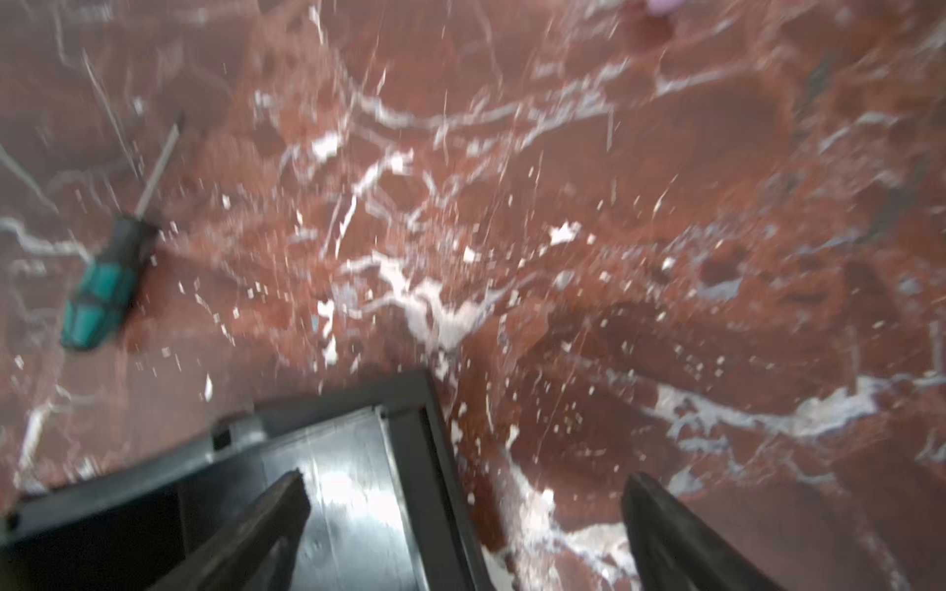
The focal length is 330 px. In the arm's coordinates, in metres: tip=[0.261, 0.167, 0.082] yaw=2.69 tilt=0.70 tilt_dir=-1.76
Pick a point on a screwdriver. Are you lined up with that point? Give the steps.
Screwdriver: pixel (100, 302)
Going straight down, the gripper lands at: (491, 436)
Error right in the picture ≈ -0.242 m
Error up in the picture ≈ 0.071 m
Picture right, in the arm's axes = (cos(yaw), sin(yaw)) = (cos(2.69), sin(2.69)) = (-0.900, 0.436)
Picture up, in the arm's axes = (-sin(yaw), cos(yaw)) = (-0.436, -0.900)
Move = error right · picture right + error up · picture up = -0.242 · (-0.900, 0.436) + 0.071 · (-0.436, -0.900) = (0.187, -0.169) m
Goal = tip + move = (0.261, 0.167) + (0.187, -0.169) = (0.448, -0.002) m
Length of the move = √(0.187² + (-0.169)²) = 0.252 m
Lined up (within 0.02 m)? 0.252 ≥ 0.02, so no
